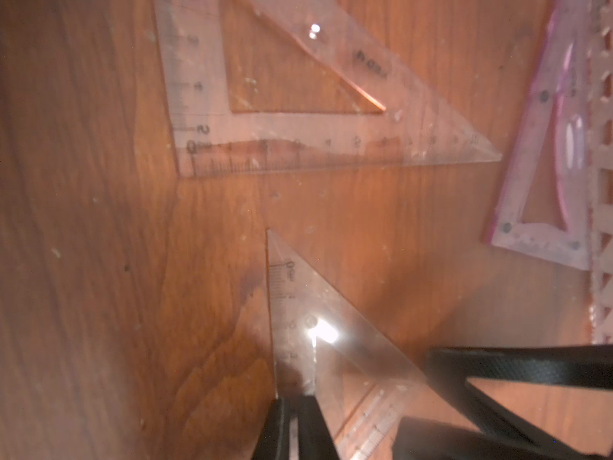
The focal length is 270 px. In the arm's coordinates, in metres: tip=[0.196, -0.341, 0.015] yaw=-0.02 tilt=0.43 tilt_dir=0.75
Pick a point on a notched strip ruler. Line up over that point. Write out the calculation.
Notched strip ruler: at (610, 190)
Spot straight below the gripper: (294, 393)
Error right in the picture ≈ 0.154 m
Error up in the picture ≈ 0.069 m
Picture right, in the arm's axes = (cos(yaw), sin(yaw)) = (cos(-0.02), sin(-0.02)) = (1.000, -0.020)
Picture up, in the arm's axes = (-sin(yaw), cos(yaw)) = (0.020, 1.000)
Move = error right × picture right + error up × picture up = 0.154 × (1.000, -0.020) + 0.069 × (0.020, 1.000) = (0.155, 0.066) m
Goal = tip + move = (0.196, -0.341) + (0.155, 0.066) = (0.351, -0.275) m
Distance to move = √(0.155² + 0.066²) = 0.168 m
Lined up already (within 0.02 m)? 0.168 ≥ 0.02, so no
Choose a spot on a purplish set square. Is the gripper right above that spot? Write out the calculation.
Purplish set square: at (532, 198)
Spot straight below the gripper: (294, 393)
Error right in the picture ≈ 0.104 m
Error up in the picture ≈ 0.065 m
Picture right, in the arm's axes = (cos(yaw), sin(yaw)) = (cos(-0.02), sin(-0.02)) = (1.000, -0.020)
Picture up, in the arm's axes = (-sin(yaw), cos(yaw)) = (0.020, 1.000)
Move = error right × picture right + error up × picture up = 0.104 × (1.000, -0.020) + 0.065 × (0.020, 1.000) = (0.105, 0.063) m
Goal = tip + move = (0.196, -0.341) + (0.105, 0.063) = (0.301, -0.278) m
Distance to move = √(0.105² + 0.063²) = 0.122 m
Lined up (within 0.02 m)? 0.122 ≥ 0.02, so no
